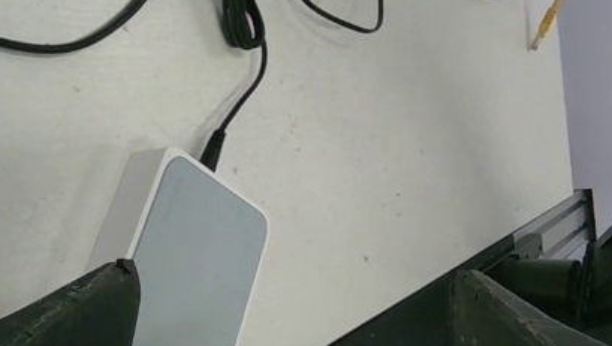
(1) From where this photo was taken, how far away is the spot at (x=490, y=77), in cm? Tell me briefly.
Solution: 57.9 cm or so.
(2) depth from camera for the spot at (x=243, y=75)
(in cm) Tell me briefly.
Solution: Approximately 32.2 cm.
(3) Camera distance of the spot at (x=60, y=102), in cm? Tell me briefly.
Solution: Its depth is about 24.2 cm.
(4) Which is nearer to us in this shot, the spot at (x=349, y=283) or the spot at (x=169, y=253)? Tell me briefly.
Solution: The nearer one is the spot at (x=169, y=253).
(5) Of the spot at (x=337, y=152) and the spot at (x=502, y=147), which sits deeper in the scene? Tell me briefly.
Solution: The spot at (x=502, y=147) is farther.
